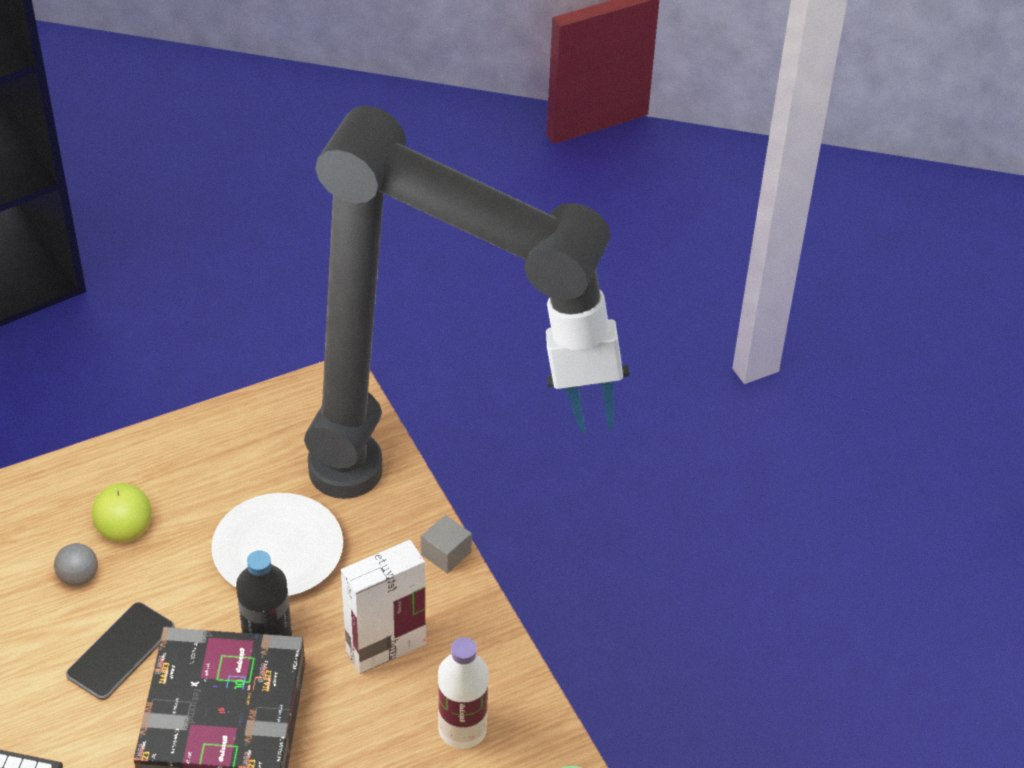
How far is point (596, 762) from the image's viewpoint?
246.9 centimetres

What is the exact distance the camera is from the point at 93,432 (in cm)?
384.9

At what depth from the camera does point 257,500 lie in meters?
2.709

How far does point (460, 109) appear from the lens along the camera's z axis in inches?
177.83

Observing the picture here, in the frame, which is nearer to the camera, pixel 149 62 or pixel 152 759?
pixel 152 759

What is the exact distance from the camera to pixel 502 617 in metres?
2.611

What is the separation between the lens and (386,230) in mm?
4246

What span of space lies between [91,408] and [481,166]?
1043 millimetres

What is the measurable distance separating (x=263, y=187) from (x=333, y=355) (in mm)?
1842

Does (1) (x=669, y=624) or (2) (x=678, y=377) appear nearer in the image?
(1) (x=669, y=624)

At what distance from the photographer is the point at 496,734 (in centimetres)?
249.2

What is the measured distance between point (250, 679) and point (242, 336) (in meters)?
1.645

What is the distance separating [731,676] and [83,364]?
1426 millimetres

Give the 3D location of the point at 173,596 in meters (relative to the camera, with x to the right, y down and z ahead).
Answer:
(-0.443, 0.278, 2.620)

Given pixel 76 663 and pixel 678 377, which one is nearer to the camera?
pixel 76 663

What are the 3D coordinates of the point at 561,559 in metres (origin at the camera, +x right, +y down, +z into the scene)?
(0.091, 0.322, 3.673)

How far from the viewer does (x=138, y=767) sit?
2398mm

